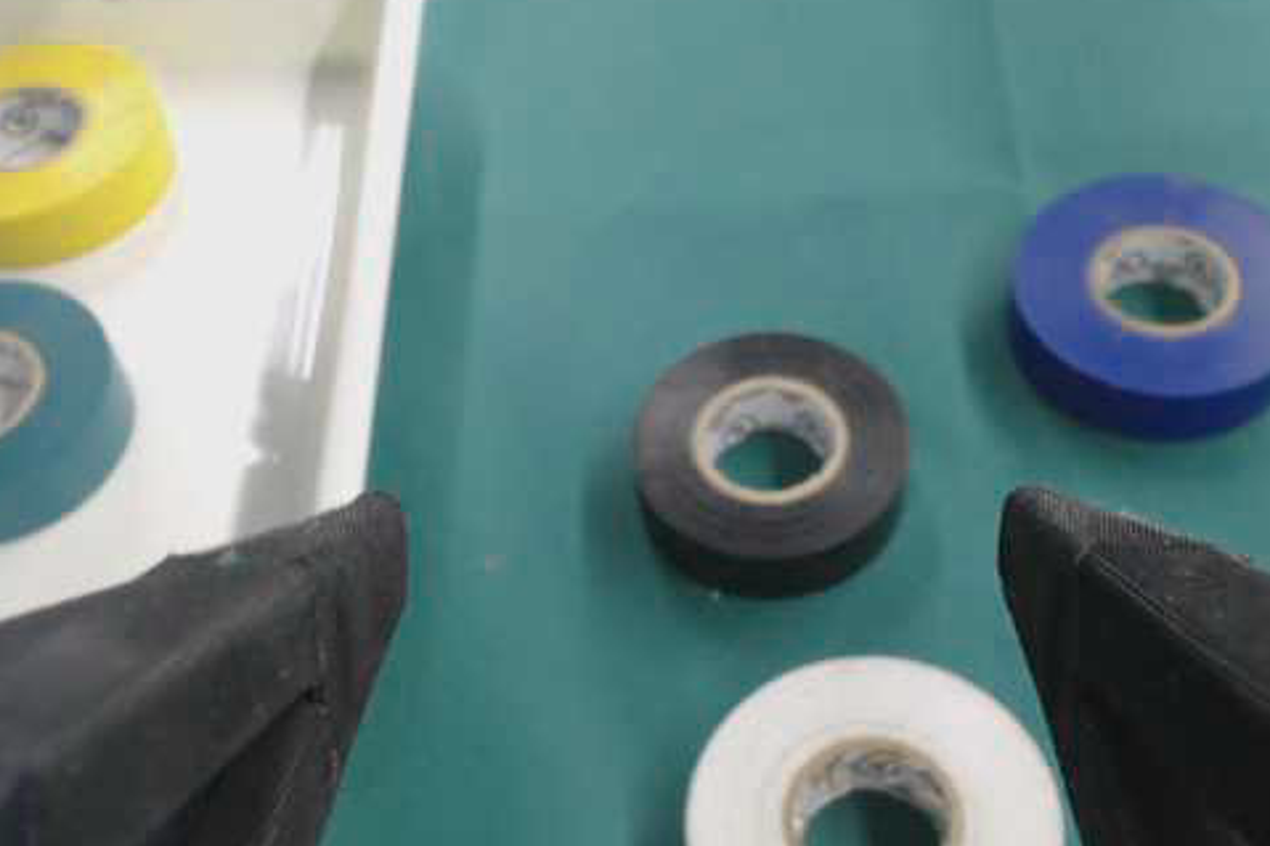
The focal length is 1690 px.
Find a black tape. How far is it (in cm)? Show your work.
Pixel: (788, 542)
Opposite edges: (637, 465), (905, 465)
Apparent span = 905 − 637 = 268 px
Physical span ≈ 6.4 cm
Distance from the camera = focal length × physical span / apparent span = 1690 × 6.4 / 268 = 40.4 cm
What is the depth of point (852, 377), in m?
0.418
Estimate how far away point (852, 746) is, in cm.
35.7
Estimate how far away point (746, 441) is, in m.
0.428
